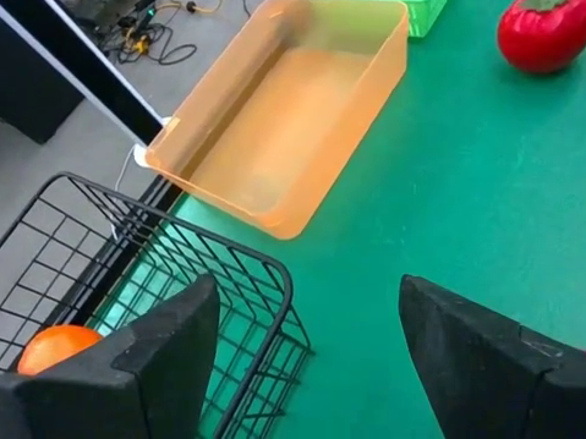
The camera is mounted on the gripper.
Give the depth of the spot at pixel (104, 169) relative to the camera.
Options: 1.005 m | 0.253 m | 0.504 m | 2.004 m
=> 2.004 m
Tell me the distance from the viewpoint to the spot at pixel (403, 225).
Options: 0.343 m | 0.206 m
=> 0.343 m
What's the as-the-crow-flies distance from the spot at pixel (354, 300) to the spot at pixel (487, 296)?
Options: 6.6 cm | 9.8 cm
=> 9.8 cm
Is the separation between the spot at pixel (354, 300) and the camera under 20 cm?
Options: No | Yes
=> No
